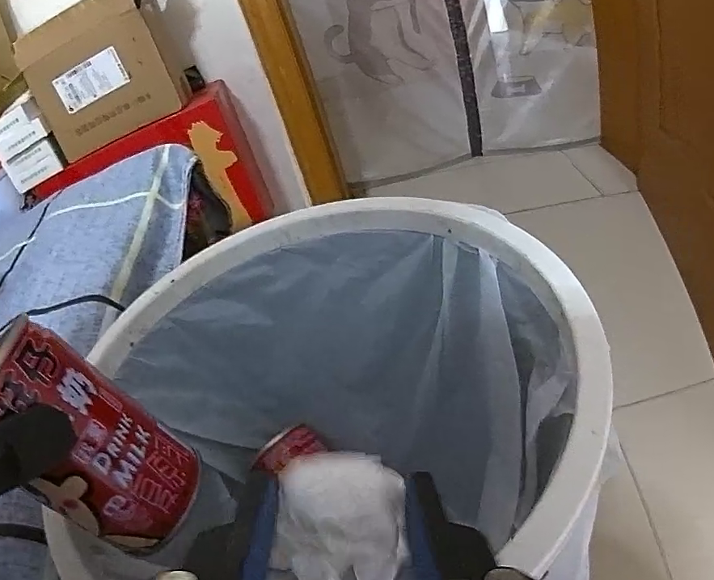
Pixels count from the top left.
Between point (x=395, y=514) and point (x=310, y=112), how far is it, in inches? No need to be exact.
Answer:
38 inches
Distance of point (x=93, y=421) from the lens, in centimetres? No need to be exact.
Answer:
13 centimetres
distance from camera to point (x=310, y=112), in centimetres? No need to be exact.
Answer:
99 centimetres
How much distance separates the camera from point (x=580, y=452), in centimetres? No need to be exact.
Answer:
13 centimetres
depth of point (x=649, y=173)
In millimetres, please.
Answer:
1013 millimetres
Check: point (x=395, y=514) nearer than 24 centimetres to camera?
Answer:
yes
